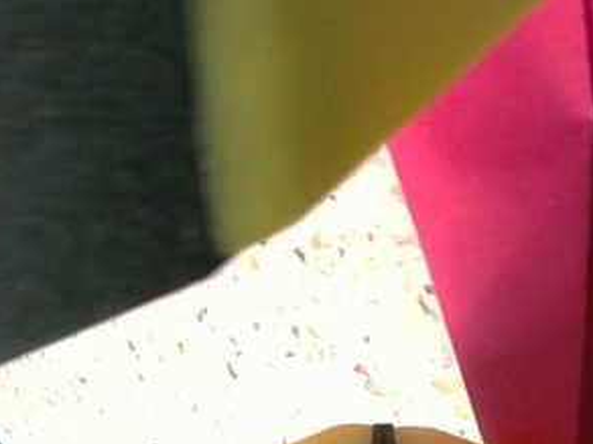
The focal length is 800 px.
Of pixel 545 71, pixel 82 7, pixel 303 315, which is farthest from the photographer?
pixel 303 315

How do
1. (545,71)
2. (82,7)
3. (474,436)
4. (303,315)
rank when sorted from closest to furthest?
(82,7), (545,71), (474,436), (303,315)

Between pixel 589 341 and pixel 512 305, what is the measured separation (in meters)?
0.010

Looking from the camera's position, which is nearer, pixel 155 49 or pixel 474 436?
pixel 155 49

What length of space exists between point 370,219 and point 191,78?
7.5cm

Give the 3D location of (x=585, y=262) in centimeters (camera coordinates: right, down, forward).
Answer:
(3.1, 0.4, 8.4)

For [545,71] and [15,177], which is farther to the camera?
[545,71]

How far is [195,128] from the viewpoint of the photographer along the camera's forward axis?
0.040m

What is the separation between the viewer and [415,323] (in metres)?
0.110

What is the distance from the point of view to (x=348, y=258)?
11.8 centimetres

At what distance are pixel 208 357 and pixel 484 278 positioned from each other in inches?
2.99

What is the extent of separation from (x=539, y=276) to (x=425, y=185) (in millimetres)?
18

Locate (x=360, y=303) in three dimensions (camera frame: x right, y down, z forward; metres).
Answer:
(0.010, 0.012, 0.119)

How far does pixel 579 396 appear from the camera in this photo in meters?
0.090

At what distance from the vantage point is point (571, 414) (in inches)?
3.59

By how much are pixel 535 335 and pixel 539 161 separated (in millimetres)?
21

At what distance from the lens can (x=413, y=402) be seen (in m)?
0.115

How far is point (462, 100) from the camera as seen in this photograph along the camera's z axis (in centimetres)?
9.0

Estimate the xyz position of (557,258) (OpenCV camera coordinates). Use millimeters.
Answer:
(29, 4, 86)

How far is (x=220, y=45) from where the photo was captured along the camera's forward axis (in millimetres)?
38

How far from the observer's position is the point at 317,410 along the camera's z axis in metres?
0.134
